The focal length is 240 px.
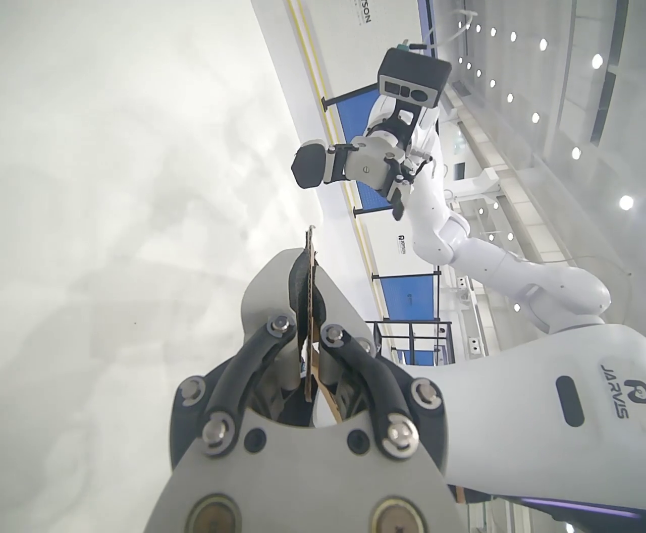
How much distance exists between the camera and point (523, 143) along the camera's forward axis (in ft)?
14.639

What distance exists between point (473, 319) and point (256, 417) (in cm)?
586.5

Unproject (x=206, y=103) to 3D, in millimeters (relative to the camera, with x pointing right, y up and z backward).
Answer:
(-139, 227, -318)

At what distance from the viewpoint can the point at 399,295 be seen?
14.300 feet

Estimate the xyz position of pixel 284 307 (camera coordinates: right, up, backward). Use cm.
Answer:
(-1.0, -1.6, -10.3)

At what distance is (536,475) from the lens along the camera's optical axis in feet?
0.950

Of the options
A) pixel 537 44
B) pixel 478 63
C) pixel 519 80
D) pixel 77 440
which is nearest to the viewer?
pixel 77 440

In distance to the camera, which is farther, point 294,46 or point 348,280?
point 348,280

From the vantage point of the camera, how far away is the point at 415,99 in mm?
246

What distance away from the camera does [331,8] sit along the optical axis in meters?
2.098

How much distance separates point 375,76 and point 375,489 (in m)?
3.197

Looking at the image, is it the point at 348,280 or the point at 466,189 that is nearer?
the point at 348,280

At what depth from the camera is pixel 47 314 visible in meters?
0.160

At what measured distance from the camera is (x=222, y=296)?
33.1cm

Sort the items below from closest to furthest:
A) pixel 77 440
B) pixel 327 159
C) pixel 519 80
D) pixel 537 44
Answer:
1. pixel 77 440
2. pixel 327 159
3. pixel 537 44
4. pixel 519 80

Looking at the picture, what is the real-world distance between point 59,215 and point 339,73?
10.305 ft

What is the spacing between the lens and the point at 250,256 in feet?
1.295

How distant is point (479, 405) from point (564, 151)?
18.268 ft

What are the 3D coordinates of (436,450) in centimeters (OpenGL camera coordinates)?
(3.2, -4.5, -5.7)

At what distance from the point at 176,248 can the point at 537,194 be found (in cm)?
628.5

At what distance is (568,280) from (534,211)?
5.666 meters

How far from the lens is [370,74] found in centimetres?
240.5

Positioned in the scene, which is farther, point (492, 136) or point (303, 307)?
point (492, 136)
